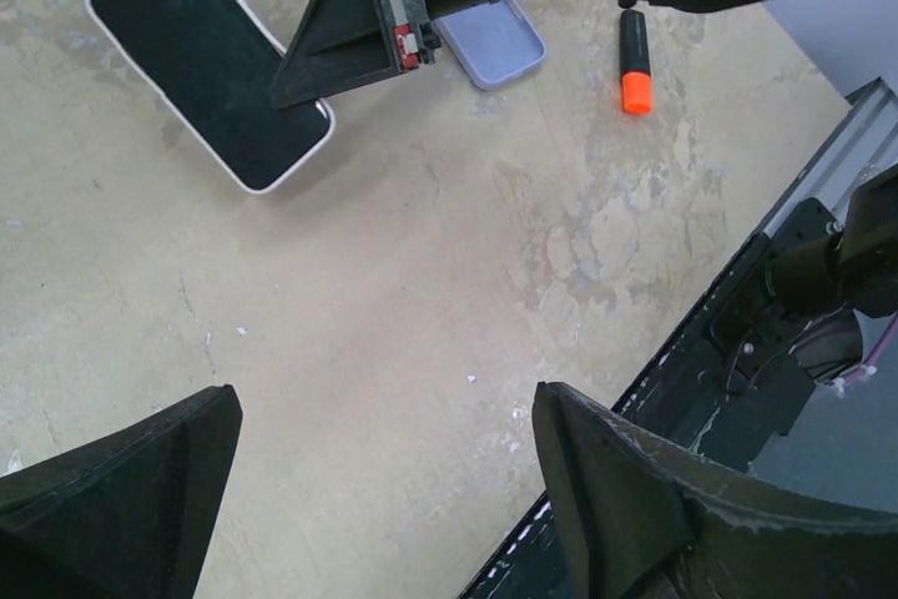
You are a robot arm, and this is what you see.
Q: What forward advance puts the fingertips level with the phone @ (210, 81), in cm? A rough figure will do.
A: Roughly 23 centimeters
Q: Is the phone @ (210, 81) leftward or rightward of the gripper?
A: Left
